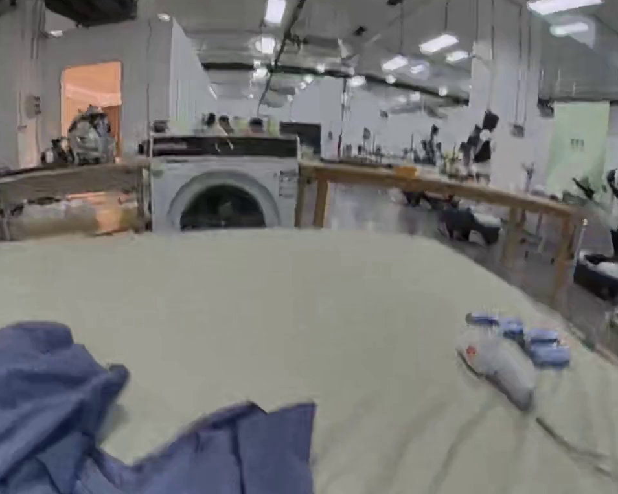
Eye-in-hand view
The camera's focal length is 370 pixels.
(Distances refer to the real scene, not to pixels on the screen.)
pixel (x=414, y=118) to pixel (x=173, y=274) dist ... 7.80m.
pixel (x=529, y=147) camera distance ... 1.80m.
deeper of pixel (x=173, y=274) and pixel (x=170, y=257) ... Pixel (x=170, y=257).
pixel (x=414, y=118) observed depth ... 7.47m.
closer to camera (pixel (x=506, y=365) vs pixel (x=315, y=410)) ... Pixel (x=315, y=410).
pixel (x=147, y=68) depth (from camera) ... 5.42m.
